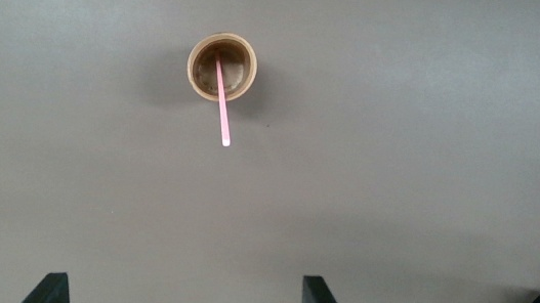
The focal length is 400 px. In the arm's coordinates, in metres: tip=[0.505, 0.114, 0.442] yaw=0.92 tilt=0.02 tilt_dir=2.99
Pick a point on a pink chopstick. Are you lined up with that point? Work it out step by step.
Pink chopstick: at (218, 67)
Spot straight below the gripper: (208, 151)
Error right in the image ≈ 0.016 m
Error up in the image ≈ 0.120 m
Image right, in the arm's axes = (cos(yaw), sin(yaw)) = (cos(0.92), sin(0.92)) = (0.606, 0.796)
Image up, in the arm's axes = (-sin(yaw), cos(yaw)) = (-0.796, 0.606)
Move = error right × image right + error up × image up = 0.016 × (0.606, 0.796) + 0.120 × (-0.796, 0.606) = (-0.086, 0.085) m
Target = tip + move = (0.505, 0.114) + (-0.086, 0.085) = (0.419, 0.199) m
Length of the move = √((-0.086)² + 0.085²) = 0.121 m
Lined up (within 0.02 m)? 0.121 ≥ 0.02, so no
